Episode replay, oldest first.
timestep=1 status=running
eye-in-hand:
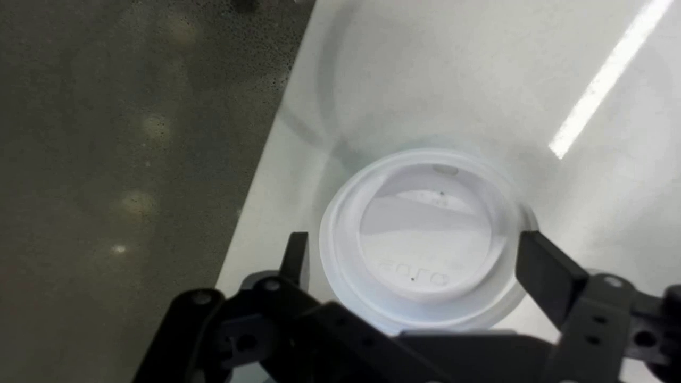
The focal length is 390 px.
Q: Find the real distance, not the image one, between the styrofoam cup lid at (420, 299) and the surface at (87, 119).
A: 1385 millimetres
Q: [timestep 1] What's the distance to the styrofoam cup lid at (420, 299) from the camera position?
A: 191 millimetres
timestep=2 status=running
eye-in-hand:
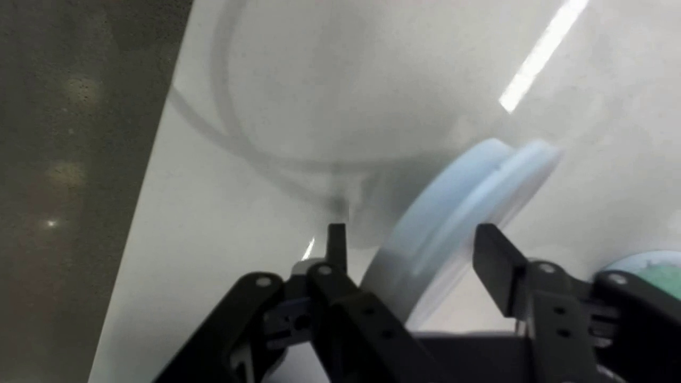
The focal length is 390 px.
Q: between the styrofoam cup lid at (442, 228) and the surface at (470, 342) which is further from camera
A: The styrofoam cup lid at (442, 228)
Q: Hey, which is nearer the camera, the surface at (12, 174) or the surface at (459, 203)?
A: The surface at (459, 203)
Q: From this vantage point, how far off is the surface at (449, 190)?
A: 136 millimetres
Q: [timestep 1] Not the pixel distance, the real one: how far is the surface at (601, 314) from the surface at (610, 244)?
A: 95 millimetres
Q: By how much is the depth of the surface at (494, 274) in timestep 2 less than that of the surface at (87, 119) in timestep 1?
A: 1098 millimetres
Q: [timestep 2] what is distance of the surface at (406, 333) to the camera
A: 87 millimetres
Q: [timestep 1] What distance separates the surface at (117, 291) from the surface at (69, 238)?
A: 260 millimetres
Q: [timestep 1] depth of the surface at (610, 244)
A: 170 millimetres
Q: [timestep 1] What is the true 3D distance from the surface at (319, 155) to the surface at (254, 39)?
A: 987 millimetres
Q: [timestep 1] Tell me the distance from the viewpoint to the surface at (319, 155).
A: 180 millimetres
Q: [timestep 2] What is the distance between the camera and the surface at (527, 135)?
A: 154 millimetres
